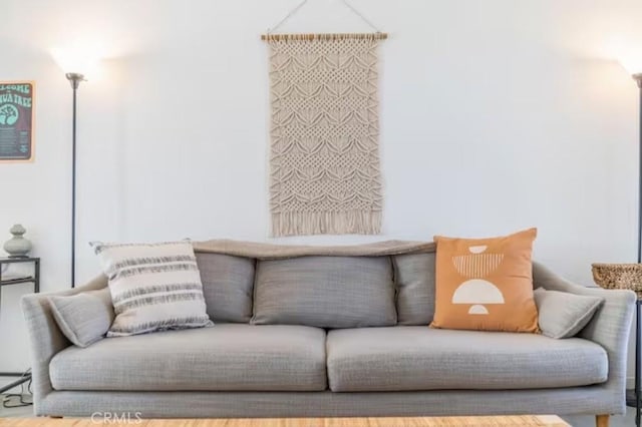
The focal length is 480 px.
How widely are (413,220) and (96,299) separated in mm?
1652

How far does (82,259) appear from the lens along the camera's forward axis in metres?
2.74

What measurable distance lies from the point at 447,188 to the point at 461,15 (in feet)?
3.23

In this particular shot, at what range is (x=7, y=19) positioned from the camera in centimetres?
279

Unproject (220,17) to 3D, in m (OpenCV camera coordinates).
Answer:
(-0.58, -1.12, 2.74)

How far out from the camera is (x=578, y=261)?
8.84 feet

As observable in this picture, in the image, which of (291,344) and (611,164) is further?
(611,164)

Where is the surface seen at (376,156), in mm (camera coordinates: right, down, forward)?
(314, -320, 2707)

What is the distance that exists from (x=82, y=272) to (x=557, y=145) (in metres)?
2.78

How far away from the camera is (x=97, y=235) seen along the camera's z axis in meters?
2.73

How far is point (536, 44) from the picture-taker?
2705 millimetres

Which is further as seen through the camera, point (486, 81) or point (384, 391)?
point (486, 81)

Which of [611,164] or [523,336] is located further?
[611,164]

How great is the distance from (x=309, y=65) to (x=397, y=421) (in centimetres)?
206

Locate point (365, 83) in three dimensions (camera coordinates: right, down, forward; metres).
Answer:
(0.25, -0.73, 2.71)

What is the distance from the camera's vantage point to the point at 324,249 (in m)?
2.40

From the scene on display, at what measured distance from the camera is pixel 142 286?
6.79 feet

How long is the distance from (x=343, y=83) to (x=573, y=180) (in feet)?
4.60

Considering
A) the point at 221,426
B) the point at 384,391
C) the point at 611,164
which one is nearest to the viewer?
the point at 221,426

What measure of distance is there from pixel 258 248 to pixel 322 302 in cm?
46

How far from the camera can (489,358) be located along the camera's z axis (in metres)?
1.74

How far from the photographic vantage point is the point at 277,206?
2709 millimetres

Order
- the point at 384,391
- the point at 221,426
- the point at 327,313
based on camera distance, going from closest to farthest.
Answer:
the point at 221,426
the point at 384,391
the point at 327,313
